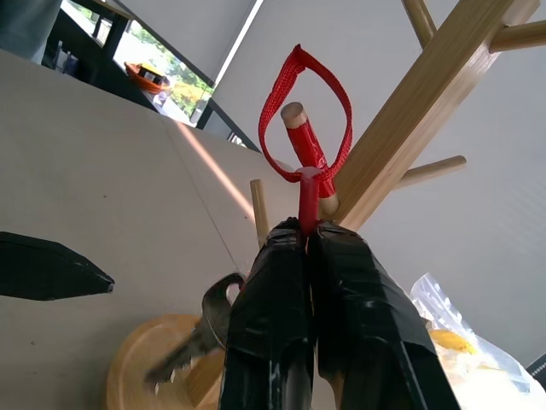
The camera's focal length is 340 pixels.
how far away is the spot at pixel (428, 345) from the camera in this shot
Round it.
=> 0.06 metres
What's the z-distance of the spot at pixel (401, 182) from the camera? Round it.
=> 0.17 metres
Please compute the straight-line distance between the spot at pixel (200, 184) and the spot at pixel (456, 18). Round it.
=> 0.41 metres
